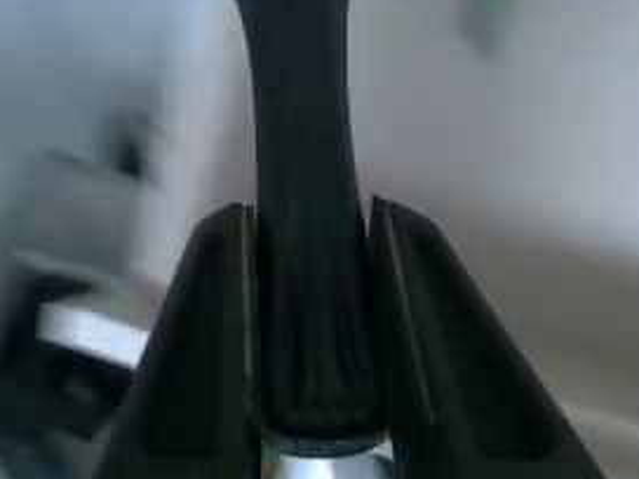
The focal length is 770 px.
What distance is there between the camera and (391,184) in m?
0.491

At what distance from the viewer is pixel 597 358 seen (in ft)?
1.574

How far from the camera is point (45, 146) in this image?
97.3 centimetres

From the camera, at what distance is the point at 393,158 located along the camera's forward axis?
0.493 metres

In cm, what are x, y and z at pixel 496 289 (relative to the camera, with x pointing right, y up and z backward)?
(10.9, -3.1, -48.6)

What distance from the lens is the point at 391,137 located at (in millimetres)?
495

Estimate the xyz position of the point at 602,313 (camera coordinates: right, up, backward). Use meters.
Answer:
(0.169, -0.045, -0.476)

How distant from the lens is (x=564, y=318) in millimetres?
481

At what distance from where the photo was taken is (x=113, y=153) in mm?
949

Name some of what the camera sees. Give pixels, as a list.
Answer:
- spoon (297,106)

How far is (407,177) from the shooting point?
1.605 feet
